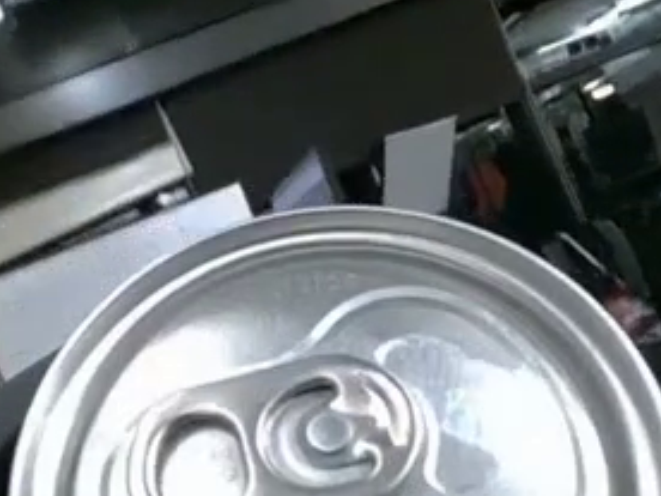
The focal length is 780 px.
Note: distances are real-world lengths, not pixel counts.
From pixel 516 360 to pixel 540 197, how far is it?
3.582 m

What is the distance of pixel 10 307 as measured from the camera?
3.114m

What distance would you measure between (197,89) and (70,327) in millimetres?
1149

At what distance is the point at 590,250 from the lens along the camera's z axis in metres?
3.436

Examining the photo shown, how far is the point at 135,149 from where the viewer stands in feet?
10.762

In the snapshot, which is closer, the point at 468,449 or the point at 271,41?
the point at 468,449

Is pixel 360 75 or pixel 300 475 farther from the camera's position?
pixel 360 75

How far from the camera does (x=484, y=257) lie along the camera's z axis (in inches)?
3.65

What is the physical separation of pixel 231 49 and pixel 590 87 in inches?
63.87

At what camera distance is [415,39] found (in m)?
3.475

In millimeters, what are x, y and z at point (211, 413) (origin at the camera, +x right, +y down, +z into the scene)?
(-13, 18, 83)

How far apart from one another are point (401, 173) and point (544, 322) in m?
2.893

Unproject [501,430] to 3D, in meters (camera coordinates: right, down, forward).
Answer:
(0.018, 0.019, 0.083)

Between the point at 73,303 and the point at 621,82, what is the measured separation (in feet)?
8.536

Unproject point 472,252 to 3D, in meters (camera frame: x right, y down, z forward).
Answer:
(0.017, 0.001, 0.093)

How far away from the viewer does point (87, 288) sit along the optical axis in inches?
123.26

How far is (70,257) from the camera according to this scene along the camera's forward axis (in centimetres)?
314.8

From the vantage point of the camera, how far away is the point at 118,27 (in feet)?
10.607

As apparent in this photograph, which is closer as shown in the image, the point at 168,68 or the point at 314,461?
the point at 314,461

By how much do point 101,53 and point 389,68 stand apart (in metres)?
1.252

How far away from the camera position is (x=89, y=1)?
3215 millimetres
